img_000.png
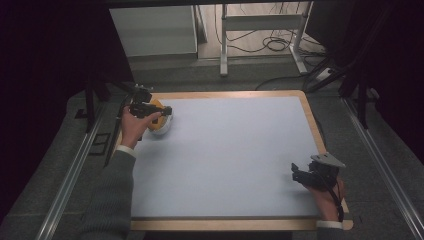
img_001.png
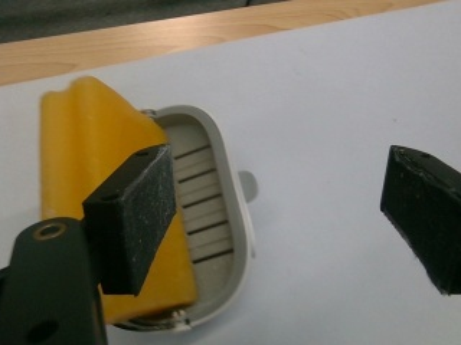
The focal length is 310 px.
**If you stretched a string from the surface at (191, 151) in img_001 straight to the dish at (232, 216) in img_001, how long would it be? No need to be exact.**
52 mm.

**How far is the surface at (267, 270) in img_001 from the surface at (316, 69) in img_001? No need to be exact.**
192 mm.

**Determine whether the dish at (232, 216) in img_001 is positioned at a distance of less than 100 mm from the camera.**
No.

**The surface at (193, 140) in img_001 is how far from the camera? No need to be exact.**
206 mm.

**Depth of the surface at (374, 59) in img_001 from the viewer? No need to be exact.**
306 mm.

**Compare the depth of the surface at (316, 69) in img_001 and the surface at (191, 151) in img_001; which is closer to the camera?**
The surface at (191, 151) in img_001.

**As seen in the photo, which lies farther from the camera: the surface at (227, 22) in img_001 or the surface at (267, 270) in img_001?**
The surface at (227, 22) in img_001.

